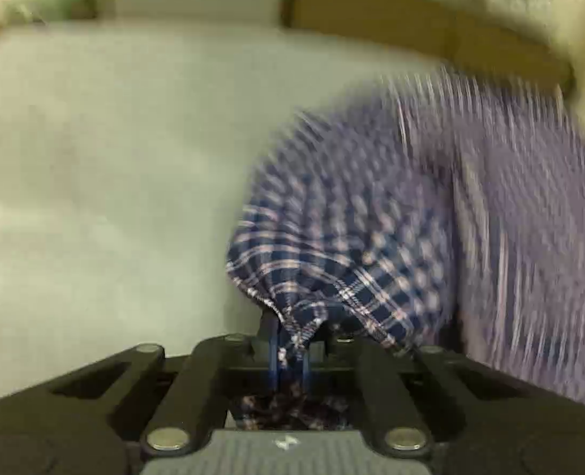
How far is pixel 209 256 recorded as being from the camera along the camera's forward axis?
0.181 metres

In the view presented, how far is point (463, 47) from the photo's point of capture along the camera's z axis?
1.254 meters

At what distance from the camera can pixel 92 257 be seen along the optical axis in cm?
17.1

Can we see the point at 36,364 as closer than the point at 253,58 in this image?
Yes

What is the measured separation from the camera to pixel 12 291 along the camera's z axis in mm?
152

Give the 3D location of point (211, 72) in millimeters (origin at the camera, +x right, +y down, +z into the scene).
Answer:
(-69, -142, 321)

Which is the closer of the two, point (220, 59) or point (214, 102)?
point (214, 102)

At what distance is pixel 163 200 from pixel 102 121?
103 millimetres

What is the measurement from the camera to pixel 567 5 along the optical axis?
4.507 ft

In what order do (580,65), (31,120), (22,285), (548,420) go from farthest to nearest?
1. (580,65)
2. (31,120)
3. (22,285)
4. (548,420)

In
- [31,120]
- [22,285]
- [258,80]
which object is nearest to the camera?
[22,285]

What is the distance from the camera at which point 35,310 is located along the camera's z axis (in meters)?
0.148

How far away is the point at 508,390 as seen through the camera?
77mm

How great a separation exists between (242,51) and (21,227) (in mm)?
273

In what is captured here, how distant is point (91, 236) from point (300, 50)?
295mm

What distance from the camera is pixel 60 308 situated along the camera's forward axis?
151 mm

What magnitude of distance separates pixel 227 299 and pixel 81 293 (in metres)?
0.066

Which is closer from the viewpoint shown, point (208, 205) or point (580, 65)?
point (208, 205)

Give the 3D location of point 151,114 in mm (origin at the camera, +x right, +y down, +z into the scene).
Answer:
(-100, -87, 264)

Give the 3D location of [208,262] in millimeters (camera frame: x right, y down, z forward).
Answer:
(-38, 11, 178)

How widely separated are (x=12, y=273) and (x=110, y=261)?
0.053 meters

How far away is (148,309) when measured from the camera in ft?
0.517

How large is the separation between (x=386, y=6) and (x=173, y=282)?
4.327 feet
